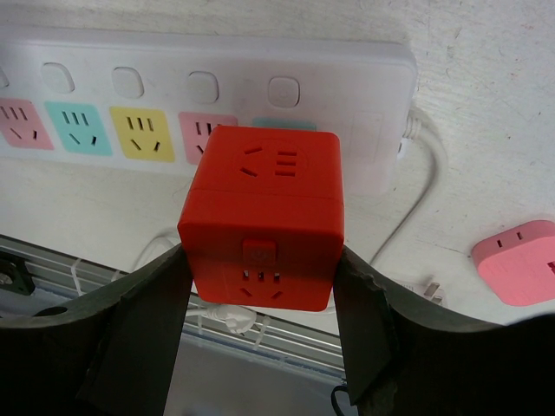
Input: Sorting by position in the frame with the highest in the image listed first, which of the red cube plug or the power strip comes first?
Output: the power strip
Input: Suppose the power strip and the red cube plug were aligned directly in front of the lens, one behind the other. Which would be hidden, the power strip or the red cube plug?
Output: the power strip
